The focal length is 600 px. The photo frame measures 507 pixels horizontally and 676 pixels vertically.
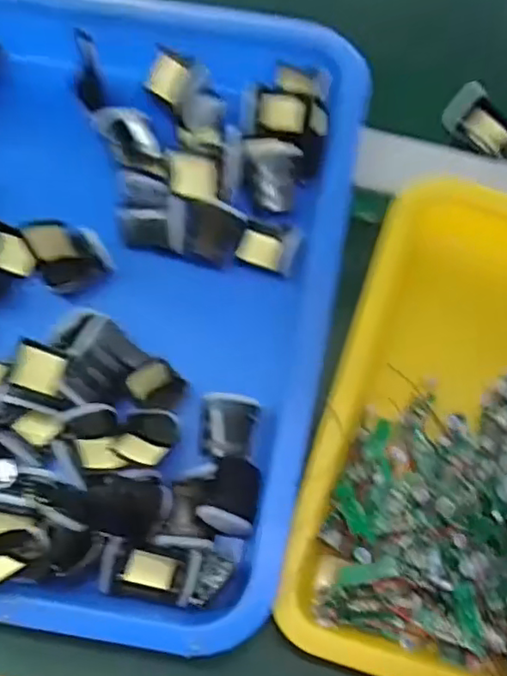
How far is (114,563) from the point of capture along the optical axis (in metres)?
0.346

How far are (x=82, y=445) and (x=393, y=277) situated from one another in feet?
0.766

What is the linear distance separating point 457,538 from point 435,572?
0.089ft

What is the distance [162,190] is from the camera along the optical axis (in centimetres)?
47.0

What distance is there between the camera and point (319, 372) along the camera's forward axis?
1.256ft

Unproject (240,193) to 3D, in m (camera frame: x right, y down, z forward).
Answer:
(-0.008, -0.092, 0.473)

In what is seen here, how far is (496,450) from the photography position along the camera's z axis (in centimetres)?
37.7

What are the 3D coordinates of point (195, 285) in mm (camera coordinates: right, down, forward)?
(-40, -30, 461)

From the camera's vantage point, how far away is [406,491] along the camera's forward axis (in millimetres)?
368

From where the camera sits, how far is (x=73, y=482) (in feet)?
1.230

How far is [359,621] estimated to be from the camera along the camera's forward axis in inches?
13.07

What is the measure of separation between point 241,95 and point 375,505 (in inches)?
12.22

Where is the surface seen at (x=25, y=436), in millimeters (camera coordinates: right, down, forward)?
(-150, 68, 403)

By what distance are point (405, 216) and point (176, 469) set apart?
0.230 meters

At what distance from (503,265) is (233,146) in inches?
8.06

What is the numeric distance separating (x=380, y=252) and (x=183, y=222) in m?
0.137

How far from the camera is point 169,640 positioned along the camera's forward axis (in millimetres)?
316

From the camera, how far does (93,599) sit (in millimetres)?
336
